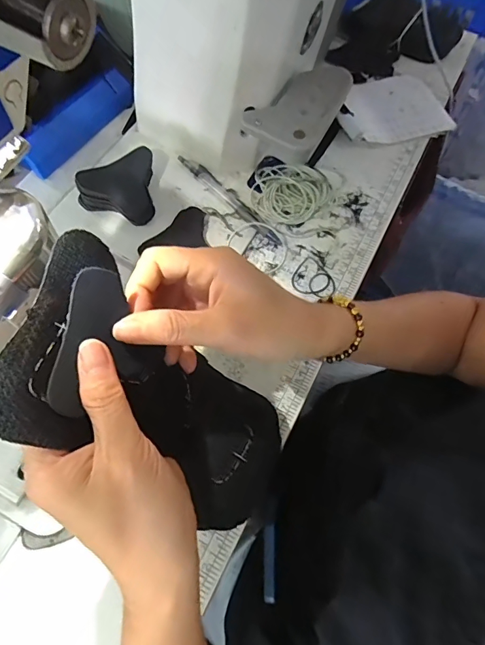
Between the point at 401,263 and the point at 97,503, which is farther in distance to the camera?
the point at 401,263

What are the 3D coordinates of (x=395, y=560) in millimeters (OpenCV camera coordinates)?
(79, 122, 231)

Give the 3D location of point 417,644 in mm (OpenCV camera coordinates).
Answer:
(78, 142, 201)

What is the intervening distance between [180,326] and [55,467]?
0.278 feet

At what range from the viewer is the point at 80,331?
0.212 m

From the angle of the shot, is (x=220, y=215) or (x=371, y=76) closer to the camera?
(x=220, y=215)

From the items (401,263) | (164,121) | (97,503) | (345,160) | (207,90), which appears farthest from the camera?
(401,263)

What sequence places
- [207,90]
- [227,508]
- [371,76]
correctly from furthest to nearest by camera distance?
[371,76] → [207,90] → [227,508]

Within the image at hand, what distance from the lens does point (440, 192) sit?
0.675 meters

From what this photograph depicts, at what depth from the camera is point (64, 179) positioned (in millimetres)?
422

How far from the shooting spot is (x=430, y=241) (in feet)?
2.363

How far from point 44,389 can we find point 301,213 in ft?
1.054

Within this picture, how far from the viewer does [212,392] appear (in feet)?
0.958

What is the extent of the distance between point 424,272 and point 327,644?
619 mm

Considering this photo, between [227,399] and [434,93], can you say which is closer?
[227,399]

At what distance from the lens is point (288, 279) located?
1.358ft

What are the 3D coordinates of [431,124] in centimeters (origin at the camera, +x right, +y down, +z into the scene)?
(22.2, -23.3, 47.5)

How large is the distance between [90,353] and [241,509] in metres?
0.150

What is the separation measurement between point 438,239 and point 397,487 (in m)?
0.569

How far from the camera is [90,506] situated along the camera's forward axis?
0.192 metres

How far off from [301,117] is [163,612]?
1.191ft

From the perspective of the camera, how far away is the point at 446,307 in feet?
1.156

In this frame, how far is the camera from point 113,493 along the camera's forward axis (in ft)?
0.635
